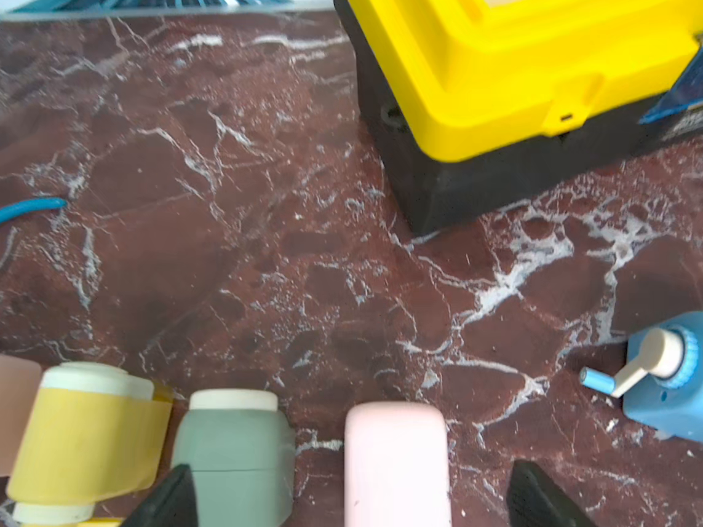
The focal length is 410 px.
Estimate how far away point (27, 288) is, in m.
0.329
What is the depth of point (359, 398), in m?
0.295
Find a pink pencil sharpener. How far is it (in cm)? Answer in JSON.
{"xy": [397, 435], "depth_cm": 21.4}
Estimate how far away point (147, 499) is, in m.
0.079
